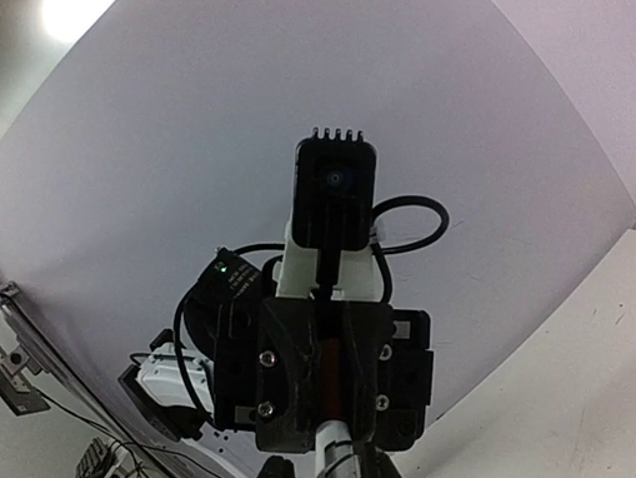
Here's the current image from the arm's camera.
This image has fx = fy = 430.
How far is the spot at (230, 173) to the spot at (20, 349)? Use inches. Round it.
22 inches
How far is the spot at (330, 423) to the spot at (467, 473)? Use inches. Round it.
23 inches
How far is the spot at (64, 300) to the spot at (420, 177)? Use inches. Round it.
27 inches
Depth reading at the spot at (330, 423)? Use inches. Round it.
4 inches
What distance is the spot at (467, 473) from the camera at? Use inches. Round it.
22 inches
